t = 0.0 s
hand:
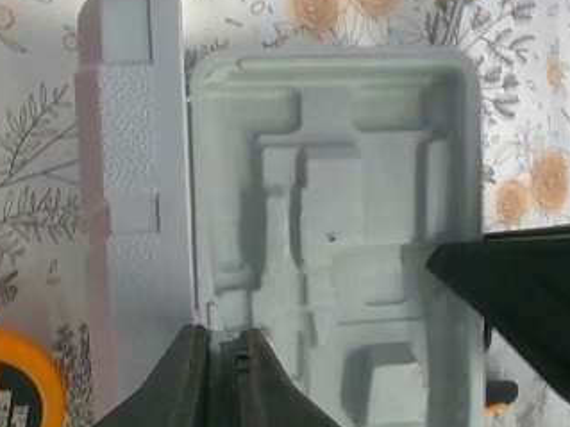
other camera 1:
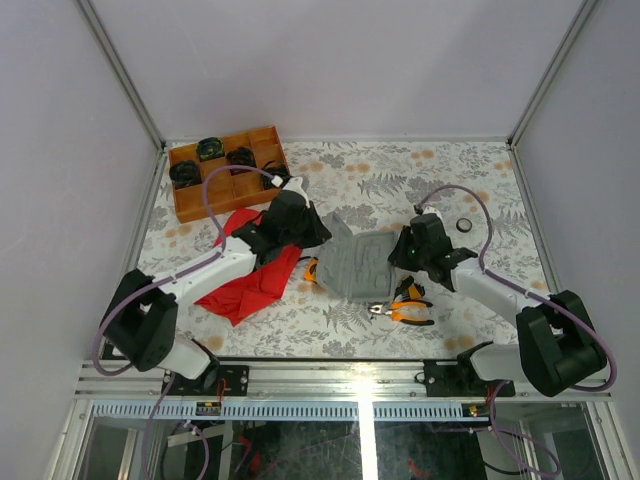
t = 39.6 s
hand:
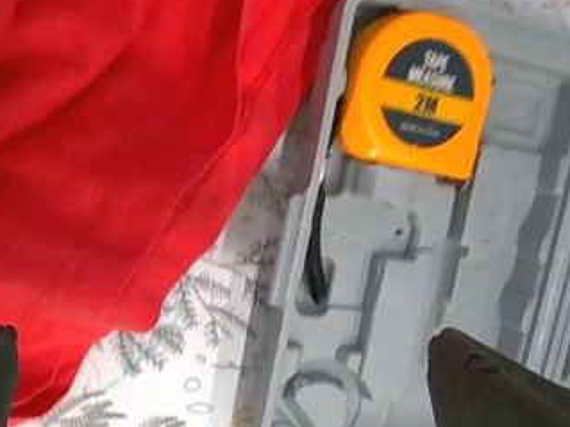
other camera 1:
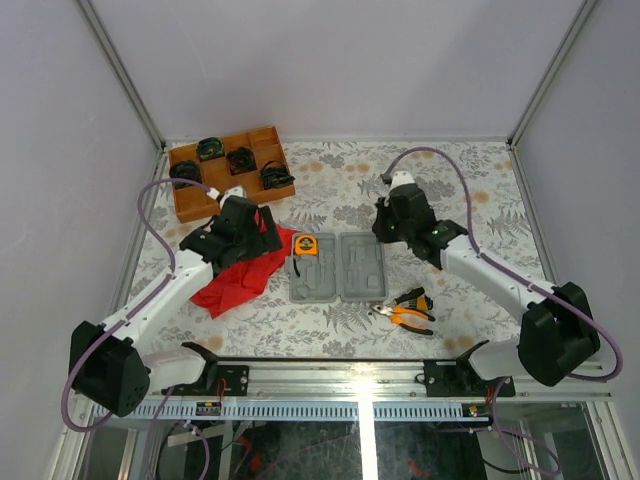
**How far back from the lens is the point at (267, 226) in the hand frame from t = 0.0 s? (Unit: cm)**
28.7cm.

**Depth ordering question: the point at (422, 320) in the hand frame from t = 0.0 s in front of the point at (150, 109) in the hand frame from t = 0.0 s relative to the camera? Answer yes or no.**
No.

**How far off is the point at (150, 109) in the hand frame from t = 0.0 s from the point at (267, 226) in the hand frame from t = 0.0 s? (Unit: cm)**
14.2cm.

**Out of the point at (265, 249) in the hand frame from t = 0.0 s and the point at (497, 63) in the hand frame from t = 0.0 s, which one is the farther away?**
The point at (497, 63) in the hand frame from t = 0.0 s.

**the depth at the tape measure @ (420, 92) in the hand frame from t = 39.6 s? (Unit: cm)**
26.6cm.

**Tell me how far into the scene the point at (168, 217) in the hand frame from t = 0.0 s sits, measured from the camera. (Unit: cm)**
15.0cm.

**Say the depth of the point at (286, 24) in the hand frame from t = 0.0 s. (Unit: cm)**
32.1cm.

